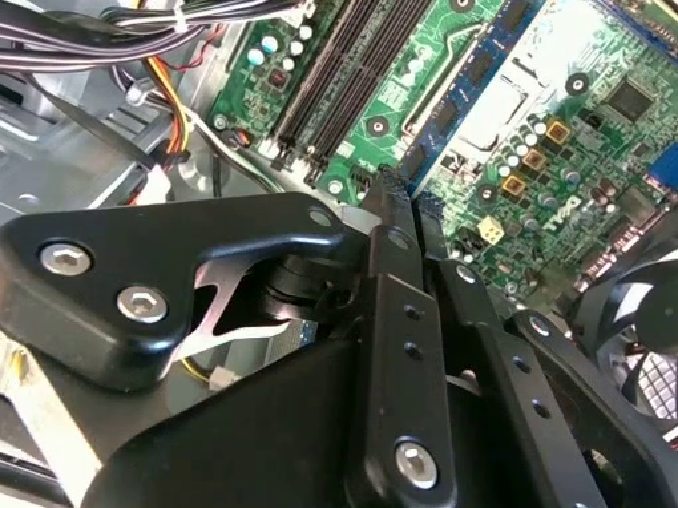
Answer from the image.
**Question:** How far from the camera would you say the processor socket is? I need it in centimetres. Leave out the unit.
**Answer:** 26.8

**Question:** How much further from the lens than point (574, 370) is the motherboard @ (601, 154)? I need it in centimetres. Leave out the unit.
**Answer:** 17.7

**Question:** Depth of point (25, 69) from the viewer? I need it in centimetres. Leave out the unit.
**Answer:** 19.6

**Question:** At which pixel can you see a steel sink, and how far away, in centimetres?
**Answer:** no steel sink in view

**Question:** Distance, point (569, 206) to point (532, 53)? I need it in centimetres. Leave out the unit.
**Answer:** 9.4

